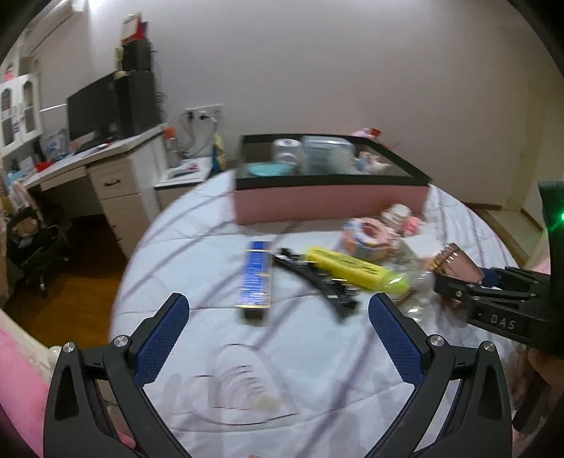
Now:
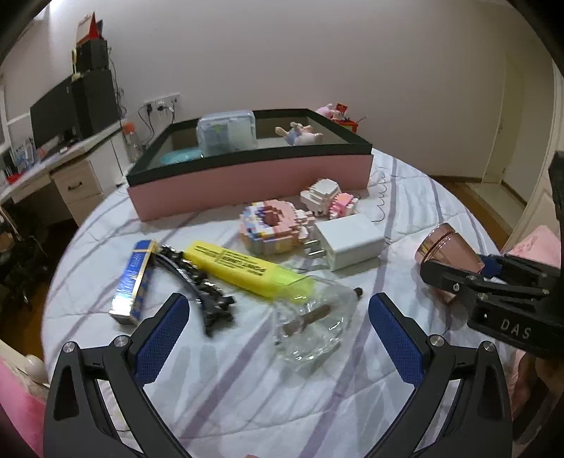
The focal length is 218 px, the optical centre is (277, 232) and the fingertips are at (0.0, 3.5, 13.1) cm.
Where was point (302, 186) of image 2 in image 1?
[378, 208]
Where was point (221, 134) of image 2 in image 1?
[326, 156]
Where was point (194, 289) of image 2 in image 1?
[322, 285]
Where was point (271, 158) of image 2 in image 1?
[359, 183]
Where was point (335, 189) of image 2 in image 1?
[408, 213]
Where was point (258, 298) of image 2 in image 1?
[369, 292]
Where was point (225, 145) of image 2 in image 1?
[327, 167]
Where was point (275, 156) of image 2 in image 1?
[362, 181]
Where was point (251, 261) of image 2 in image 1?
[363, 264]
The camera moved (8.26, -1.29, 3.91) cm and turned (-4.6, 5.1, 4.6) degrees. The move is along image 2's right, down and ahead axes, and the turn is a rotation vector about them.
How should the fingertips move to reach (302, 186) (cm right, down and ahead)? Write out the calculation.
Match in image 1: (378, 208)
Lens distortion: too large to triangulate
Estimated depth ≈ 23.6 cm
Right of the camera ≈ 2.8 cm
Down from the camera ≈ -5.1 cm
Offset = (right, down, depth) - fingertips = (2.8, -5.1, 23.6) - (0.0, 3.5, 13.1) = (2.8, -8.6, 10.5) cm
Between the fingers? no
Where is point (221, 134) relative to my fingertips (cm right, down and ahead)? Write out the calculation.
Match in image 1: (326, 156)
Lens distortion: too large to triangulate
Estimated depth ≈ 19.8 cm
Right of the camera ≈ -5.6 cm
Down from the camera ≈ -9.9 cm
Offset = (right, down, depth) - fingertips = (-5.6, -9.9, 19.8) - (0.0, 3.5, 13.1) = (-5.6, -13.4, 6.7) cm
Between the fingers? no
